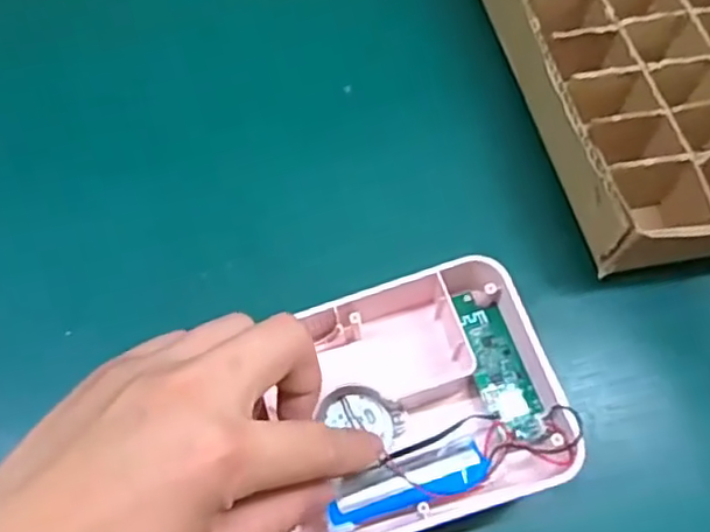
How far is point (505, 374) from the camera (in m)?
0.320
